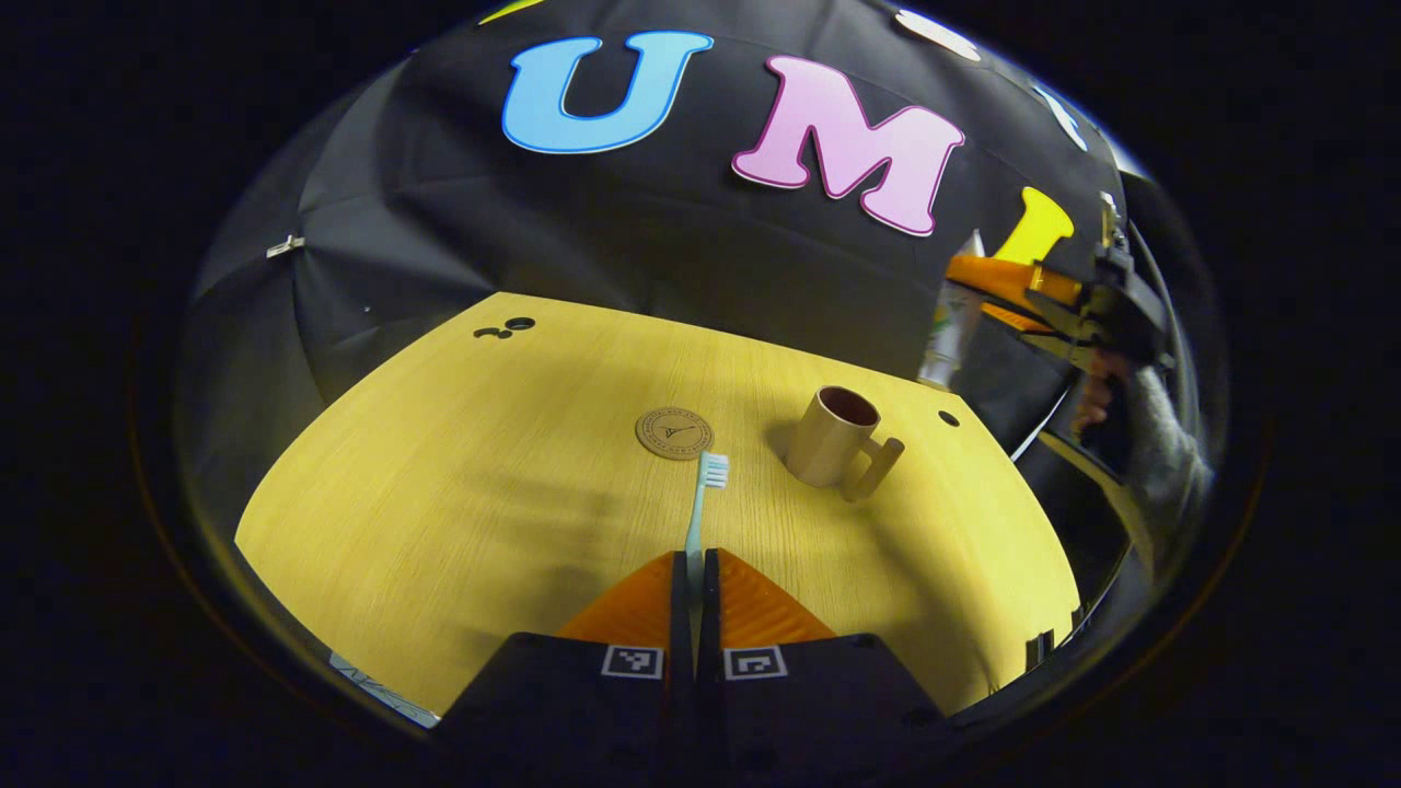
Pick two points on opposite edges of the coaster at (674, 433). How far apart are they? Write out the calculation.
Real size ≈ 9.4 cm
Edge pixels: (634, 430), (713, 436)
Apparent size = √((713 - 634)² + (436 - 430)²) = 79 px
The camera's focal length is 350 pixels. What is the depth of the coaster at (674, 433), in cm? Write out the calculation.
Depth = focal length × real size / apparent size = 350 × 9.4 / 79 = 41.6 cm
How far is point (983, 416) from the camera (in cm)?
78.0
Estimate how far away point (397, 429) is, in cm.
29.5
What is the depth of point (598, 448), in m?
0.367
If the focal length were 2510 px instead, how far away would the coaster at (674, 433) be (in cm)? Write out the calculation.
Depth = focal length × real size / apparent size = 2510 × 9.4 / 79 = 298.7 cm
